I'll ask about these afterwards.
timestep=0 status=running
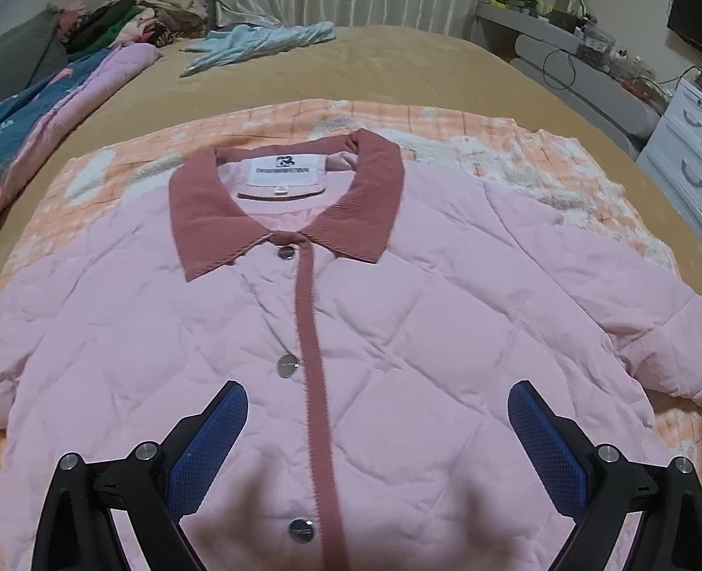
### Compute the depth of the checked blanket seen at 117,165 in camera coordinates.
about 36.7 cm

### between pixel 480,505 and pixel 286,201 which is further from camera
pixel 286,201

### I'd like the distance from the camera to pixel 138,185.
about 33.4 cm

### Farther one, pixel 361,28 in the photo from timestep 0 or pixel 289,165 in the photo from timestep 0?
pixel 361,28 in the photo from timestep 0

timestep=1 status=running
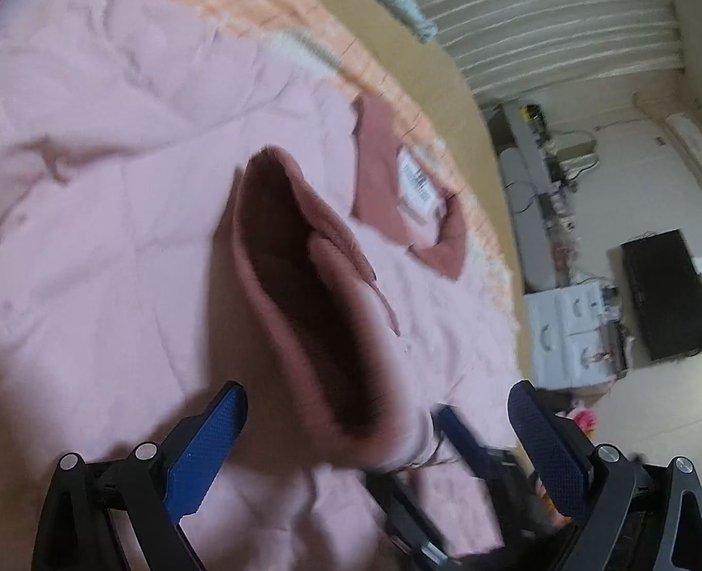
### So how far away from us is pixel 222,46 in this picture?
about 16.6 cm

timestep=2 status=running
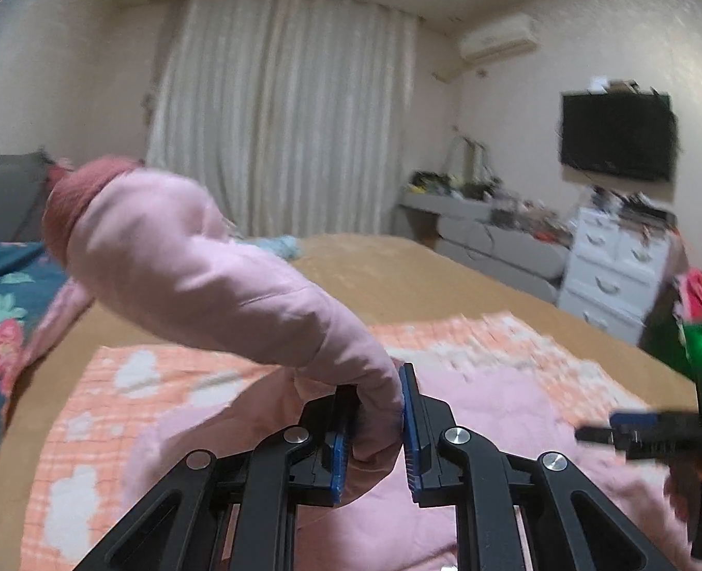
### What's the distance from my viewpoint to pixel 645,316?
about 94.2 cm

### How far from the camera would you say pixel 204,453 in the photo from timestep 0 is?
about 7.6 cm

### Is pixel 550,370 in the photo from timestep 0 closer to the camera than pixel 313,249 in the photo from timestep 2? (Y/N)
Y

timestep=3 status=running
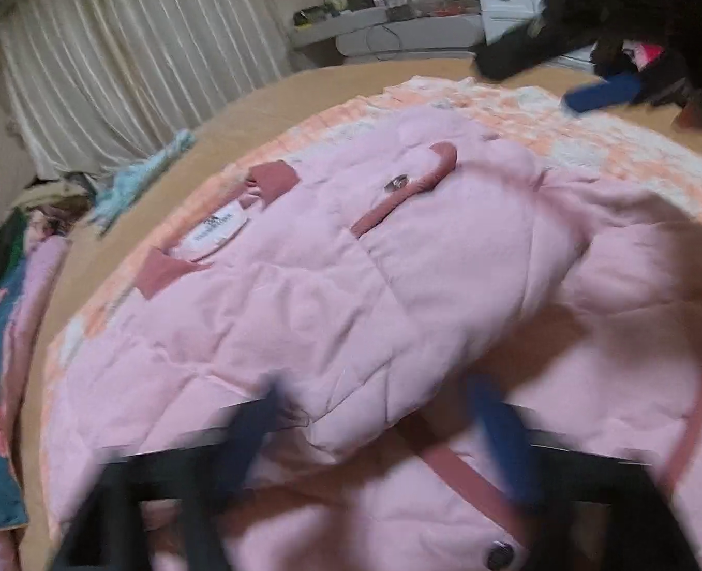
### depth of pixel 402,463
about 12.5 cm

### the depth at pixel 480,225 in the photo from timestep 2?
about 200.0 cm

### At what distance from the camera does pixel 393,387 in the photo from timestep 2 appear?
about 9.5 cm

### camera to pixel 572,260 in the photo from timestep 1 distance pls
about 158.6 cm

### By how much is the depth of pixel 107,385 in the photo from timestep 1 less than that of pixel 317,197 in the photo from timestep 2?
261.7 cm

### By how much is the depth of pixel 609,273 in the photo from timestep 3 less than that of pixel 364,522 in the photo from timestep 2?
7.4 cm

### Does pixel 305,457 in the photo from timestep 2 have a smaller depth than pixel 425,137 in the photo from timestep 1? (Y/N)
Y

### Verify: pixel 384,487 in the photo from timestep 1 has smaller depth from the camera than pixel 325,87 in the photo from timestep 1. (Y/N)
Y

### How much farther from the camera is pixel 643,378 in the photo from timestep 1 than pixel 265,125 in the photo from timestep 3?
45.9 cm

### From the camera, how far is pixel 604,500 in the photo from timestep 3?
about 4.3 cm

